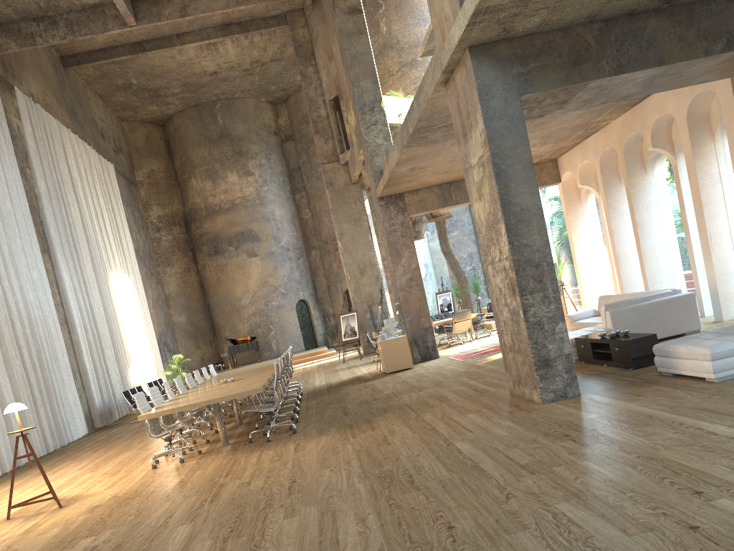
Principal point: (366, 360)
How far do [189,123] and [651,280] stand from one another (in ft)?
71.0

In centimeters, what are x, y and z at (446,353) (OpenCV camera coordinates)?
(194, -18, 1530)

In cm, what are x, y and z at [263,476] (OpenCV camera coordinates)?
(-106, 118, 647)

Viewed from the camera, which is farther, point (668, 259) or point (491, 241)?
point (668, 259)

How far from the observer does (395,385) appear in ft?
37.3

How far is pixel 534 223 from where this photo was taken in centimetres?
673

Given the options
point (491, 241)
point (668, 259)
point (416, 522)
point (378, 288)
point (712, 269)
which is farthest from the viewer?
point (378, 288)

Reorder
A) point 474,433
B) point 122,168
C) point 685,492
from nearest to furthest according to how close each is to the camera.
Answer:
point 685,492 → point 474,433 → point 122,168

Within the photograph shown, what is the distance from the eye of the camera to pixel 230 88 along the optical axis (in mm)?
25846

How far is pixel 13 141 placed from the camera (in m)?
15.0

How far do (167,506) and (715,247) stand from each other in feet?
29.2

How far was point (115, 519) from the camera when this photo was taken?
6038mm

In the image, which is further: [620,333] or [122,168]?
[122,168]

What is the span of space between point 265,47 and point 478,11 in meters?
19.5

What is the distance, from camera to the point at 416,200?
46.9ft

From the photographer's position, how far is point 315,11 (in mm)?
20050

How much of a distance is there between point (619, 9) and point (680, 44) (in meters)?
0.83

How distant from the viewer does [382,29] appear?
16853mm

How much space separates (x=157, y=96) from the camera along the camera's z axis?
25.0 m

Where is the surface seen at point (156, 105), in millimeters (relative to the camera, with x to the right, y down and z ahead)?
(-8616, -10461, 25798)

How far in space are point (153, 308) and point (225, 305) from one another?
379 centimetres

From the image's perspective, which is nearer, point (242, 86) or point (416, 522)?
point (416, 522)

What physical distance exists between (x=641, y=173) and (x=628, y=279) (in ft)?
7.07
